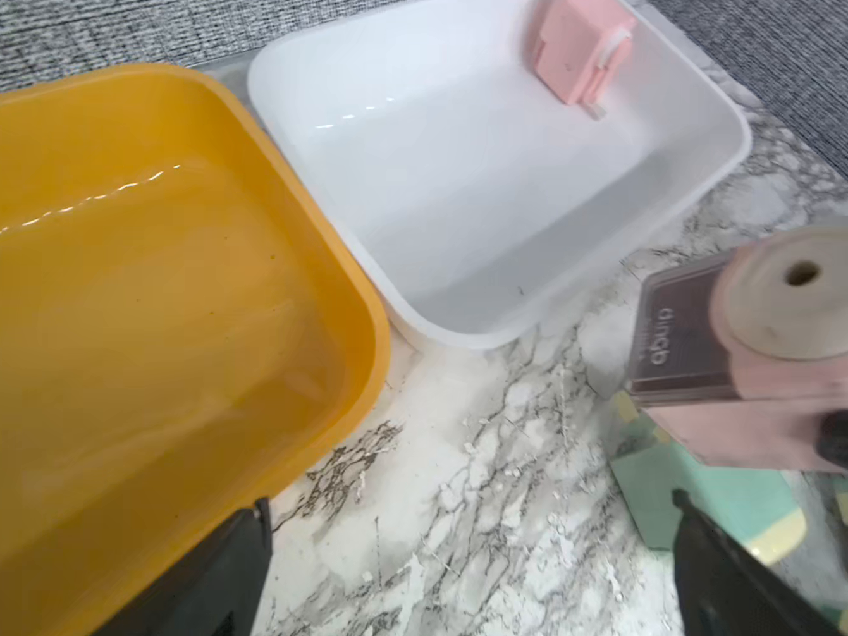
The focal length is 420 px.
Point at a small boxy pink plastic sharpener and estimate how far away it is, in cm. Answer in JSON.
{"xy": [583, 40], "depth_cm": 36.3}
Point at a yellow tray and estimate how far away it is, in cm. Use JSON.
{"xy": [116, 327], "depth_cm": 24.4}
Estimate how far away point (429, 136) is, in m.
0.350
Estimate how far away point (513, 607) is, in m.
0.233
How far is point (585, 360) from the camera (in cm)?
30.4
